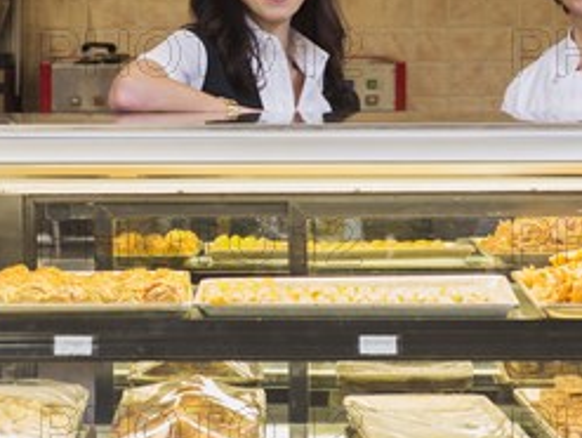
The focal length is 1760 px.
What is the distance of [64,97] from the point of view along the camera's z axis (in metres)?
7.95

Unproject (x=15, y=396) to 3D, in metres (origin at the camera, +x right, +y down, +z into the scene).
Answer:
(-0.52, 0.34, 3.32)

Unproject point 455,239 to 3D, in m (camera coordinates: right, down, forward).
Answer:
(0.31, 0.04, 3.31)

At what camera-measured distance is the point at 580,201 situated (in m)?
3.29

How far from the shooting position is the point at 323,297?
10.6 feet

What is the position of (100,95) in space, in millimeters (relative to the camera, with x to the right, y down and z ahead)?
(-862, -559, 7921)

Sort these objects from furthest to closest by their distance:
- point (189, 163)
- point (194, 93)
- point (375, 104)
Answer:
point (375, 104) → point (194, 93) → point (189, 163)

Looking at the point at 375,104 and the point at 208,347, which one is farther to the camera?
the point at 375,104

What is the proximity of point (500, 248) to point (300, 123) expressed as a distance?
0.47 meters

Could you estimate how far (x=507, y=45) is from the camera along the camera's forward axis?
8.81m

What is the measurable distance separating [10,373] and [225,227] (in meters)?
0.51

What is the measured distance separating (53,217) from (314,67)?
111 cm

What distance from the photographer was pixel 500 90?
8.79 metres

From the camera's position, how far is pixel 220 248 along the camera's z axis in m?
3.31

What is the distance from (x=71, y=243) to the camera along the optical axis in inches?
130

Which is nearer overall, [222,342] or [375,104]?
[222,342]

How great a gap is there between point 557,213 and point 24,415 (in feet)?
3.49

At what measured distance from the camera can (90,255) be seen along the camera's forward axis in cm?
330

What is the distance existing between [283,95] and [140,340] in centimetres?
123

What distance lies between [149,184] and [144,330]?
0.27 m

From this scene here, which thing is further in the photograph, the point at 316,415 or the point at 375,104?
the point at 375,104

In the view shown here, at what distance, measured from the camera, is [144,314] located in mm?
3153

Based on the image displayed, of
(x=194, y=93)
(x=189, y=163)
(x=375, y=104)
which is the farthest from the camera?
(x=375, y=104)
